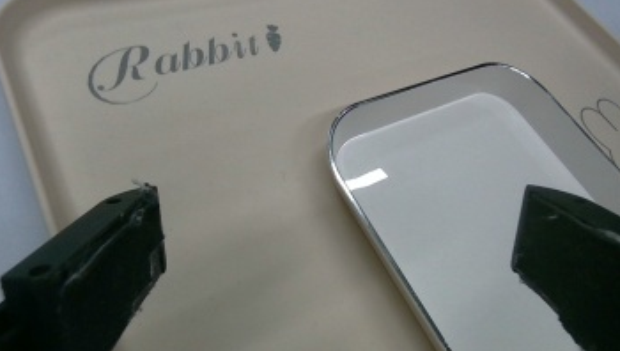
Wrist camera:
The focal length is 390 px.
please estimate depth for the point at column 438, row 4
27.9 cm.
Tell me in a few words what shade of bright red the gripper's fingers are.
They're not red; they're dark, nearly black.
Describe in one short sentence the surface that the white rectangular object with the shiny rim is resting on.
It is resting on a beige tray with printed lettering.
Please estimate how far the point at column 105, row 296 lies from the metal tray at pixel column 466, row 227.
16.7 cm.
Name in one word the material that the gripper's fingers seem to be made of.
Plastic
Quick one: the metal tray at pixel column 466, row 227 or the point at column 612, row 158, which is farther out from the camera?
The point at column 612, row 158.
